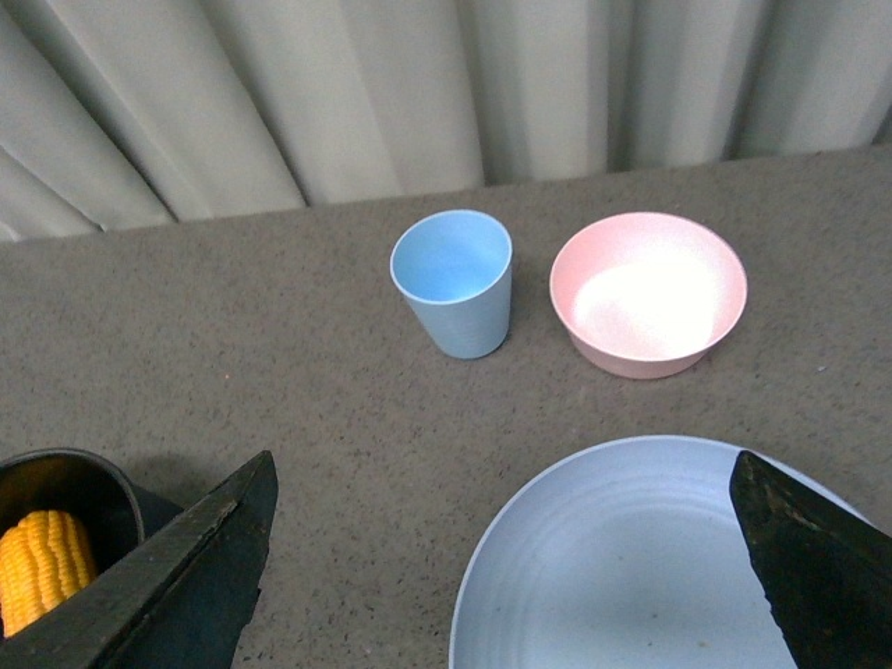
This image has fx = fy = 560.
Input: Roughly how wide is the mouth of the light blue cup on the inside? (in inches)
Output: About 2.8 inches.
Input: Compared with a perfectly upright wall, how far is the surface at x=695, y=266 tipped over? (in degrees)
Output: About 28 degrees.
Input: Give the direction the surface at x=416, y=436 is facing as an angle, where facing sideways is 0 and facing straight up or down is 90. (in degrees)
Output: About 90 degrees.
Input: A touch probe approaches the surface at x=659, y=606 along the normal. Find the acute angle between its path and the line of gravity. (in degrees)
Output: About 2 degrees.
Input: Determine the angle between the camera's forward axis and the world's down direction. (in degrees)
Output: About 37 degrees.
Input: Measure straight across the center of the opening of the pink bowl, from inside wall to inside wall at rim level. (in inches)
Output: About 4.5 inches.
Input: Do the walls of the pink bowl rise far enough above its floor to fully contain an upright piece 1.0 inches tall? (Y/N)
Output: Y.
